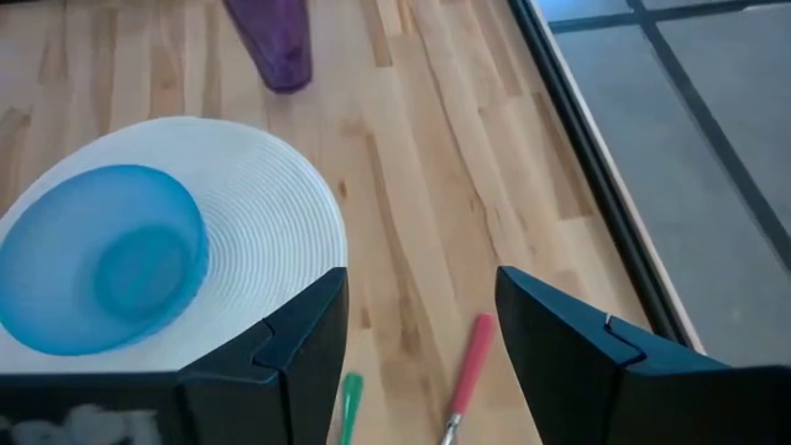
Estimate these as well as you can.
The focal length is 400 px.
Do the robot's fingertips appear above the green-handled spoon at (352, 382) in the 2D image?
yes
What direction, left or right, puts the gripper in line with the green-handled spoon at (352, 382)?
left
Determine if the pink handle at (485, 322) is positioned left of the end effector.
no
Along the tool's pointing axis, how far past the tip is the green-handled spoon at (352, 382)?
20.0 cm
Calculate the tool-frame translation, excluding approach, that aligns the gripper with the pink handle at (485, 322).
right: 7.8 cm / down: 17.5 cm
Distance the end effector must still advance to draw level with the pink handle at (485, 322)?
23.8 cm
